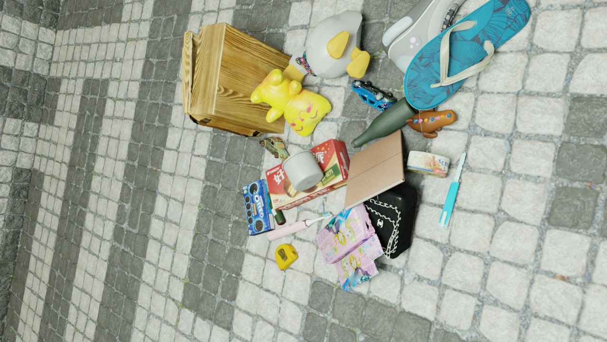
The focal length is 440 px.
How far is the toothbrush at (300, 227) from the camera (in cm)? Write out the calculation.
Opposite edges: (267, 237), (332, 214)
True span parallel to the image plane ≈ 18.5 cm
Span in pixels = √((332 - 267)² + (237 - 214)²) = 69 px
Distance = focal length × true span / span in pixels = 440 × 18.5 / 69 = 118.0 cm
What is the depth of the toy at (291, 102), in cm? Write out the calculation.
Opposite edges: (257, 86), (318, 123)
True span parallel to the image plane ≈ 18.7 cm
Span in pixels = √((318 - 257)² + (123 - 86)²) = 71 px
Distance = focal length × true span / span in pixels = 440 × 18.7 / 71 = 115.9 cm
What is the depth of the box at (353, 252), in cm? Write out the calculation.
Opposite edges: (335, 217), (369, 280)
True span parallel to the image plane ≈ 16.4 cm
Span in pixels = √((369 - 335)² + (280 - 217)²) = 72 px
Distance = focal length × true span / span in pixels = 440 × 16.4 / 72 = 100.2 cm
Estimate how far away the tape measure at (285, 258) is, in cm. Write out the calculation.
Opposite edges: (284, 243), (284, 270)
True span parallel to the image plane ≈ 7.1 cm
Span in pixels = 270 - 243 = 27 px
Distance = focal length × true span / span in pixels = 440 × 7.1 / 27 = 115.7 cm
